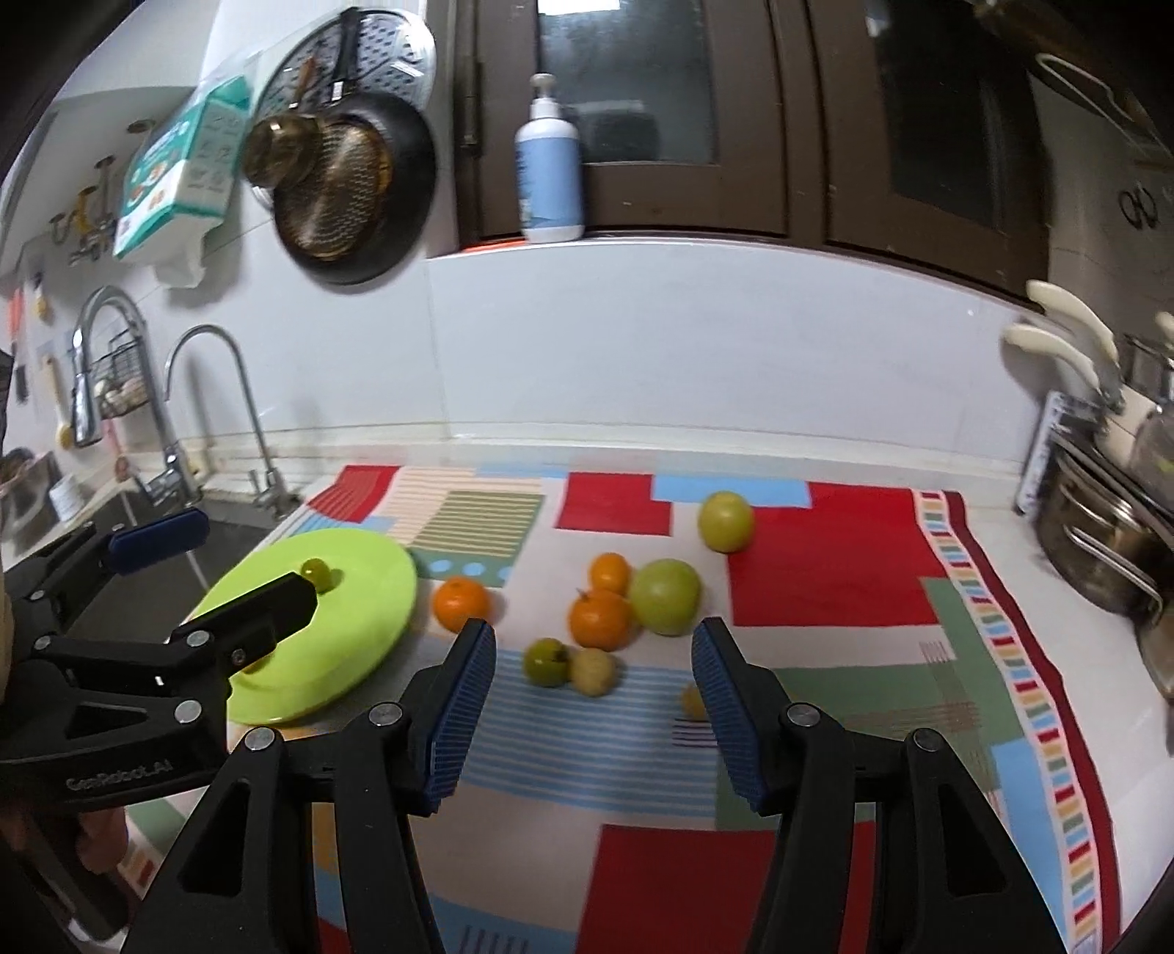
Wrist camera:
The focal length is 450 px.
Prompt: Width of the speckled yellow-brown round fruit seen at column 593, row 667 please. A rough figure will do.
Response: 27 millimeters

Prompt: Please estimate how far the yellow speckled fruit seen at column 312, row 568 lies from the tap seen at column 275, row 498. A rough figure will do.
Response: 224 millimeters

